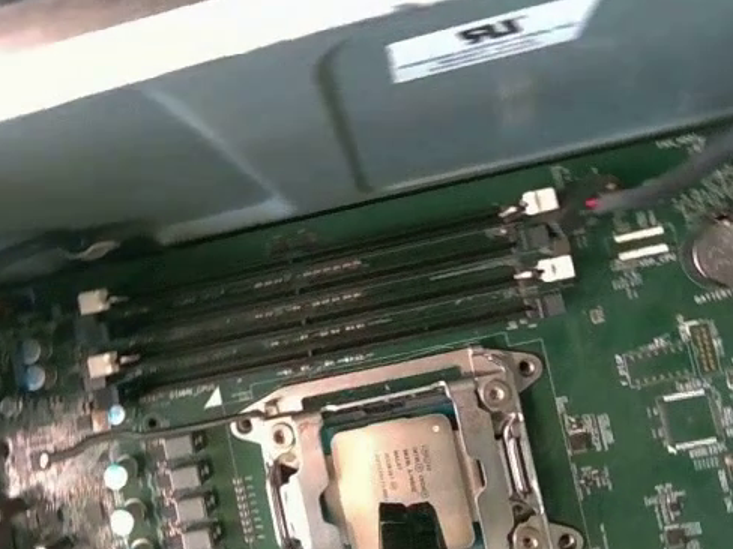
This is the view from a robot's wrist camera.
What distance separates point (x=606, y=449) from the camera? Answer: 0.192 m.
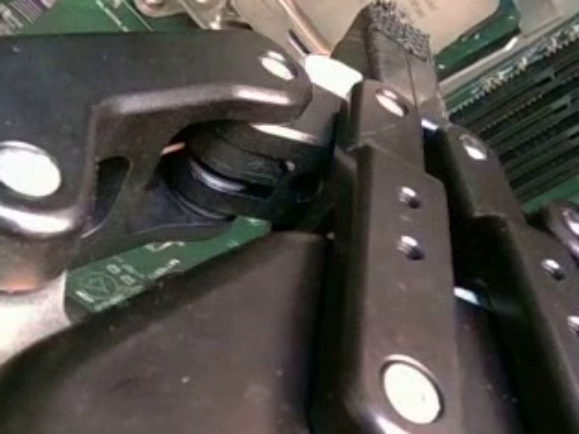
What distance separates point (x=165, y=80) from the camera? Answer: 0.092 m.
